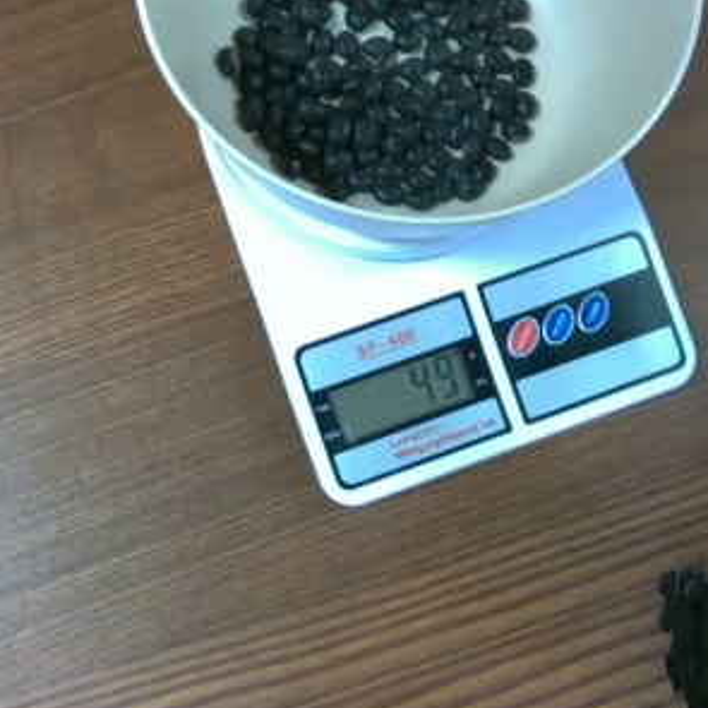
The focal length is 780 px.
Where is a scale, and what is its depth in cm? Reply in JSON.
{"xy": [464, 344], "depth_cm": 29.2}
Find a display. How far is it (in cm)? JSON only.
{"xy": [416, 390], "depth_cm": 29.0}
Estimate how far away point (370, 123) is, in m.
0.271
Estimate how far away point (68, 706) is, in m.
0.285
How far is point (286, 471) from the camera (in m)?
0.302
